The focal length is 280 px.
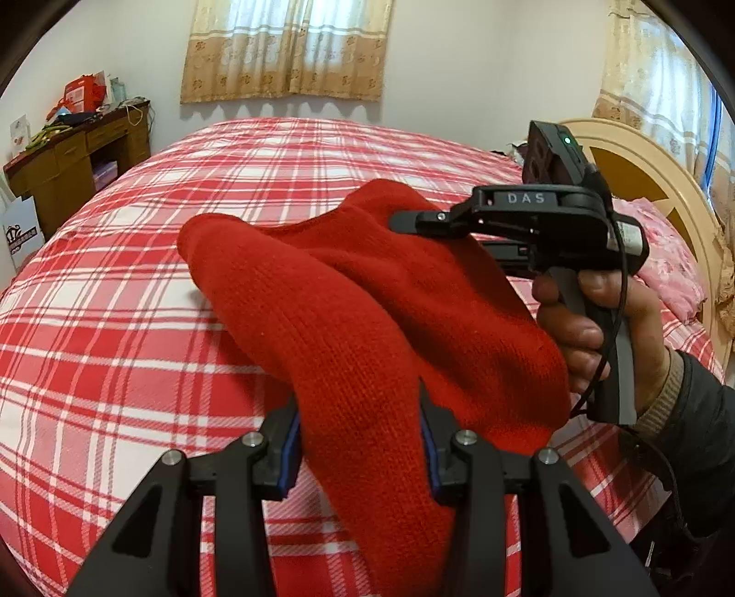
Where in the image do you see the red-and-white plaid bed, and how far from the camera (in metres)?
(137, 285), 0.196 metres

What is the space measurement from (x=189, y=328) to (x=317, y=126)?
0.91 metres

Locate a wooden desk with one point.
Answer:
[74,160]

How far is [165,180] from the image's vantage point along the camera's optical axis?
1.137ft

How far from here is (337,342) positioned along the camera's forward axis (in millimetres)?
96

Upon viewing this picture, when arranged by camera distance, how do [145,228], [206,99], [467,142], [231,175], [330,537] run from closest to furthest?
[330,537], [145,228], [231,175], [206,99], [467,142]

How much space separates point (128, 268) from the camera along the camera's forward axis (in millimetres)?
207

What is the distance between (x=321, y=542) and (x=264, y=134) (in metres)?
0.86

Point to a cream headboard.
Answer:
(643, 183)

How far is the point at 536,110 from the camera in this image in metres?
1.18

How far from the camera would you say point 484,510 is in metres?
0.05

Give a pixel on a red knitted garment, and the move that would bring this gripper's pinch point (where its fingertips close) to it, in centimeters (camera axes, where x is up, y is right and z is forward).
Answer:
(348, 312), offset (3.5, -0.4, -2.7)

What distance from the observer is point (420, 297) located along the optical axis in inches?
5.53

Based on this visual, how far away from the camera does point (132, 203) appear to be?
0.936 feet

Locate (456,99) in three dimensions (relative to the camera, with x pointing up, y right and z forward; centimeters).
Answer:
(156.0, 70.0, 152.2)

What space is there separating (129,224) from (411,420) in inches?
15.04

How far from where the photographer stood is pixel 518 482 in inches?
2.41

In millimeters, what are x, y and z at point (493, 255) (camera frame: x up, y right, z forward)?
(41, 93, 179)

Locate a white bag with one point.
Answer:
(20, 229)

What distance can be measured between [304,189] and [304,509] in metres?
0.39

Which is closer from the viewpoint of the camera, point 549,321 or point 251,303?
point 251,303
